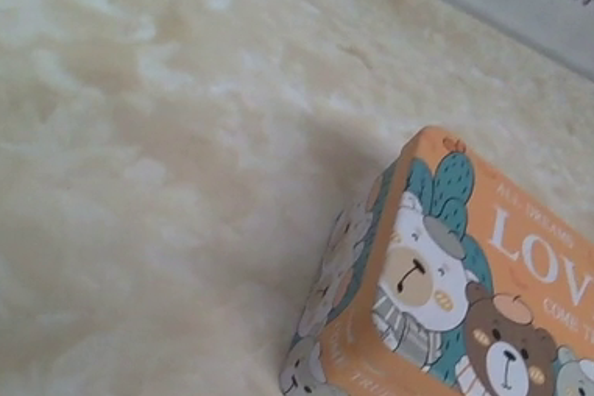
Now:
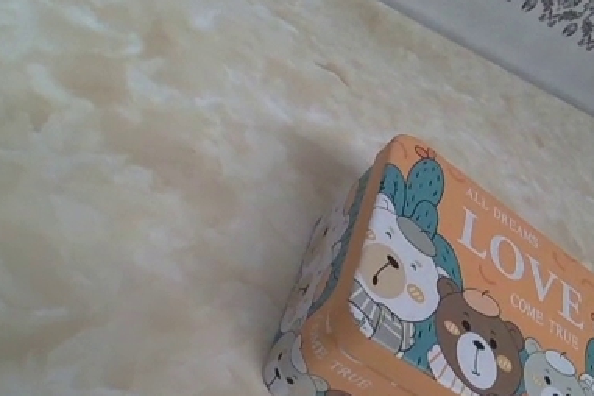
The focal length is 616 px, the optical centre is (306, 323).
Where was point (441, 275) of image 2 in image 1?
[471, 279]
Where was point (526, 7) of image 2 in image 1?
out of view
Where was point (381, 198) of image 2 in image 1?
[407, 197]
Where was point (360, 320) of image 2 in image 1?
[384, 331]
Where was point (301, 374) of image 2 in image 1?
[320, 384]
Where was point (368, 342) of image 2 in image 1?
[392, 355]
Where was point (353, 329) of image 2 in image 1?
[376, 341]
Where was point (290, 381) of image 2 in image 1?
[308, 390]
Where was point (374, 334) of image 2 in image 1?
[399, 346]
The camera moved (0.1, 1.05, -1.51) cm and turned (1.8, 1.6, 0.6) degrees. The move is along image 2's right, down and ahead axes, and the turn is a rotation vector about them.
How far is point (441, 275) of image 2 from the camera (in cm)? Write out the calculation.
In image 1: (471, 279)
Lens distortion: small
Without the rotation = (471, 279) rotated by (-1.8, -1.6, -0.6) degrees = (452, 297)
Parallax in y = 297 − 275 = 22 px
Pixels from centre = 297 − 323 = -26 px
Depth = (focal length × move down − pixels from centre × move ahead) / parallax = (616 × 1.05 − (-26) × (-1.51)) / 22 = (646.8 − 39.26) / 22 = 607.54 / 22 = 27.6 cm
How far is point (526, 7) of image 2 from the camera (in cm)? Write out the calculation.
In image 1: out of view, so can't triangulate
Depth ≈ 57.3 cm
